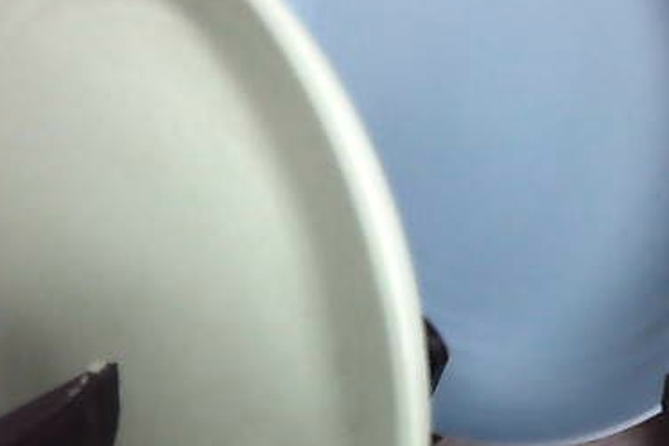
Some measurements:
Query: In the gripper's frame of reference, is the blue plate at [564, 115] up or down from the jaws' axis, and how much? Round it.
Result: Jog 0.02 m up.
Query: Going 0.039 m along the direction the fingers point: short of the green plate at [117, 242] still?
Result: yep
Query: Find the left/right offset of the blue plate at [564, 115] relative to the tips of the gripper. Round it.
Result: About 0.05 m to the right, I think.
